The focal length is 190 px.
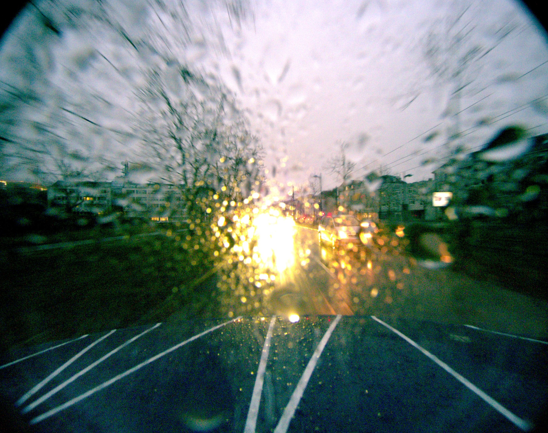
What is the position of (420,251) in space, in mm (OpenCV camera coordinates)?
(5687, 1261, 7517)

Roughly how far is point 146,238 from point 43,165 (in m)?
9.77

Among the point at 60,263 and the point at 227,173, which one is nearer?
the point at 60,263

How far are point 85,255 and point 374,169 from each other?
3067cm

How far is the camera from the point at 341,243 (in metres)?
9.13

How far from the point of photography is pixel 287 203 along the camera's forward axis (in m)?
55.4

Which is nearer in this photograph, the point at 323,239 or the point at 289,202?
the point at 323,239

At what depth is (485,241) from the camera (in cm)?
1019

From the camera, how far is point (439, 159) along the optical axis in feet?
56.6

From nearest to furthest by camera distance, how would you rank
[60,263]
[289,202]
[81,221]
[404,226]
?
[60,263], [404,226], [81,221], [289,202]

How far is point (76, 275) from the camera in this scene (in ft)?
18.0

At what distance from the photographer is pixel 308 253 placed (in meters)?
8.72

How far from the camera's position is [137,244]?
12073mm

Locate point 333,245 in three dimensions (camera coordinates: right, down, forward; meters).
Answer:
(2.83, 1.32, 9.38)

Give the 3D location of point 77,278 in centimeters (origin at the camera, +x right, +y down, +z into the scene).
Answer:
(-537, 161, 522)

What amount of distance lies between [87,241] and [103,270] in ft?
37.3

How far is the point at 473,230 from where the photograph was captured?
15501 mm

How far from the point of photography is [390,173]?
27206 mm

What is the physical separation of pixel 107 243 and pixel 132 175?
5024mm

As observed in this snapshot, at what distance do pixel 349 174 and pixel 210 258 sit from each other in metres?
13.3

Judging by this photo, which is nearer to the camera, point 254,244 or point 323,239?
point 323,239

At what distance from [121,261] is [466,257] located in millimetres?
11934

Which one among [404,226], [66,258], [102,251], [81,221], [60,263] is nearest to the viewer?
[60,263]
